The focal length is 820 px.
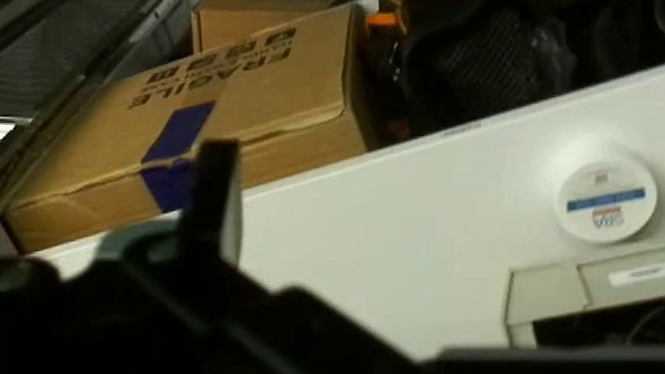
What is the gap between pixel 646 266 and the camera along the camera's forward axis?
520mm

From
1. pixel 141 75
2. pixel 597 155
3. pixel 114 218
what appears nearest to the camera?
pixel 597 155

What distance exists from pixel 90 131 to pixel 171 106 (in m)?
0.09

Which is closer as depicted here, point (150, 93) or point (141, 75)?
point (150, 93)

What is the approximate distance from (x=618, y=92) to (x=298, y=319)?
48.3 cm

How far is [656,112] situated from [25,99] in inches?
24.76

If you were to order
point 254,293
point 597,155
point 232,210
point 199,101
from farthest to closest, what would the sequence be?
point 199,101 → point 597,155 → point 232,210 → point 254,293

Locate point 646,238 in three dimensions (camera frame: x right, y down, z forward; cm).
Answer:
(20.8, 3.3, 55.1)

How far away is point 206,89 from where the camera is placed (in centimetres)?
82.7

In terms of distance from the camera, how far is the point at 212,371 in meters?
0.10

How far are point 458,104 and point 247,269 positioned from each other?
0.27 meters

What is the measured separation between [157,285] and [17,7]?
1156 mm

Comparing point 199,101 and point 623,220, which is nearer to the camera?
point 623,220

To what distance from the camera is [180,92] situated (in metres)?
0.85

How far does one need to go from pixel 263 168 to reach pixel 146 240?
0.57 meters

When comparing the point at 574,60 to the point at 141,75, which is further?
the point at 141,75

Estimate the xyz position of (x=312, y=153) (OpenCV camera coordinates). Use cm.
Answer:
(-1.6, -2.8, 68.1)

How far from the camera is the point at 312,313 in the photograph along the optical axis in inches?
3.71

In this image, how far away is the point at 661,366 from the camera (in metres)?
0.10

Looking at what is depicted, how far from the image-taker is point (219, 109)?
76.0 cm

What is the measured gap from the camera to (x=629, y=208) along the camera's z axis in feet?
1.77

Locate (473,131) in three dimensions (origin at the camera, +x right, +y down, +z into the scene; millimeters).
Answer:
(94, -38, 550)

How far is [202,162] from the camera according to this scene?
0.15 meters
